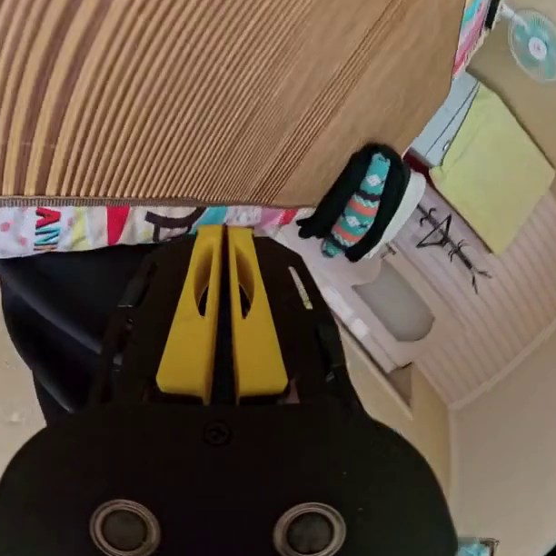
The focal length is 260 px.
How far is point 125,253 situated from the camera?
29.7cm

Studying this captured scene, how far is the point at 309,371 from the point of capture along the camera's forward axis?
7.3cm

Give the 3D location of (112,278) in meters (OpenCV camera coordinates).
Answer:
(-0.203, 0.007, 0.278)

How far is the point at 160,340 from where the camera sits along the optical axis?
0.235ft

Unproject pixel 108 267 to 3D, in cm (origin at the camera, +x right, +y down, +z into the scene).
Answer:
(-21.0, -0.7, 27.8)

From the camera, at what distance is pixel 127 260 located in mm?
297

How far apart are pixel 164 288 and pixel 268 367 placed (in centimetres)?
4.5

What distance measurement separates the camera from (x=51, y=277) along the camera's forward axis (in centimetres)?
22.4

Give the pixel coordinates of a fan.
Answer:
[539, 44]

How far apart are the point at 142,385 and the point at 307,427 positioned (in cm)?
4.3

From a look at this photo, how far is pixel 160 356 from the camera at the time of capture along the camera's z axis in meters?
0.068

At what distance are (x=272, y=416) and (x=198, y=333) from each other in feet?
0.112

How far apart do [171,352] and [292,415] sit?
0.038 metres

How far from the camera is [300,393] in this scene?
0.068 m

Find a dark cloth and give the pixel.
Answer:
[53, 324]

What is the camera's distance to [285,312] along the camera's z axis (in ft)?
0.288
